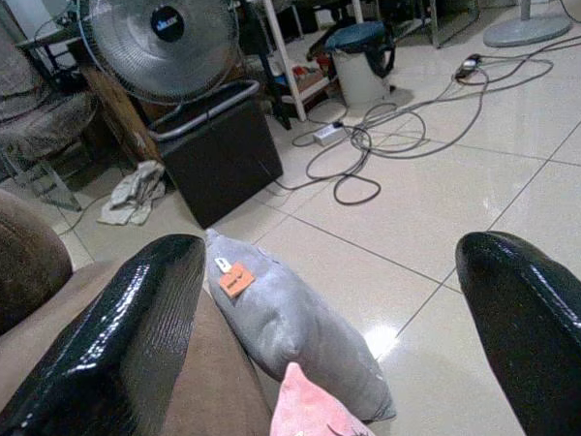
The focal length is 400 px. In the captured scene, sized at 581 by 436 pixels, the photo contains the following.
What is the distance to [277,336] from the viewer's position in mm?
473

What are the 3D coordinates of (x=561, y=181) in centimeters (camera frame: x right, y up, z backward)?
(69.2, 9.3, -99.3)

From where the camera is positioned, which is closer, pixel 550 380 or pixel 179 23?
pixel 550 380

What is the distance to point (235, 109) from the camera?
127.3cm

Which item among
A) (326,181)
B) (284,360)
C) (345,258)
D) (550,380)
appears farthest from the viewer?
(326,181)

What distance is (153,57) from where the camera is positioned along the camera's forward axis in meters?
1.162

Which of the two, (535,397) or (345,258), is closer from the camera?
(535,397)

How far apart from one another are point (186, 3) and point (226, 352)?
3.503ft

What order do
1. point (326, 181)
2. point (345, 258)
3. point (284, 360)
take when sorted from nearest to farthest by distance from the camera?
point (284, 360) → point (345, 258) → point (326, 181)

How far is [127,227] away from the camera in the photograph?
5.012 feet

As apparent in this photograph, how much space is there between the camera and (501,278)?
8.1cm

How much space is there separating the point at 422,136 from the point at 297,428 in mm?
1204

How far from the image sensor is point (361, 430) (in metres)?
0.398

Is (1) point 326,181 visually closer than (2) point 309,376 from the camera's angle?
No

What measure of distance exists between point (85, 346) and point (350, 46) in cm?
165.0

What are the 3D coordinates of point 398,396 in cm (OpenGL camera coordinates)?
(19.6, -32.3, -71.5)

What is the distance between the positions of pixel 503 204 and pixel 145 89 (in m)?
1.054

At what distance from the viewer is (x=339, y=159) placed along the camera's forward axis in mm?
1435

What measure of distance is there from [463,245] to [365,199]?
1.108 metres

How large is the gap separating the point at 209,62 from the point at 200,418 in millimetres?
1108

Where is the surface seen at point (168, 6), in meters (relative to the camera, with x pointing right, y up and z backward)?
(-0.349, 0.609, -1.141)

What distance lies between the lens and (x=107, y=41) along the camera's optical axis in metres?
1.109

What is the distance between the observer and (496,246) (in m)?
0.087
